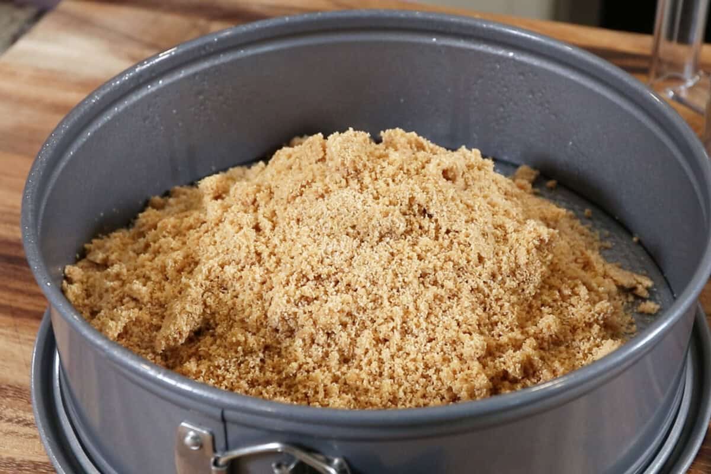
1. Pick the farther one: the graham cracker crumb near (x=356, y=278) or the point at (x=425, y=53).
The point at (x=425, y=53).
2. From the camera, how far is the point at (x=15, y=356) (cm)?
50.9 cm.
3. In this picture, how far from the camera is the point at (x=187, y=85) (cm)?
55.1 cm.
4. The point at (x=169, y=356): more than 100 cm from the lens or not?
No.
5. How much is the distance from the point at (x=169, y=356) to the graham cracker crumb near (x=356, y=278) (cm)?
6.8 cm.
